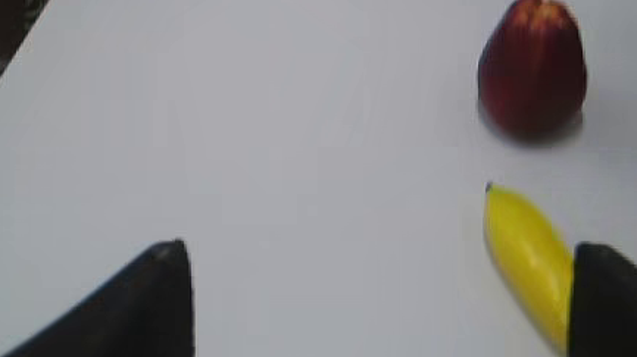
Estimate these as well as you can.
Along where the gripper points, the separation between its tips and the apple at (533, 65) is 0.320 m.
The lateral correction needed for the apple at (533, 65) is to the right.
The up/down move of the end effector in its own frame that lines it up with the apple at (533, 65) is 0.063 m down.
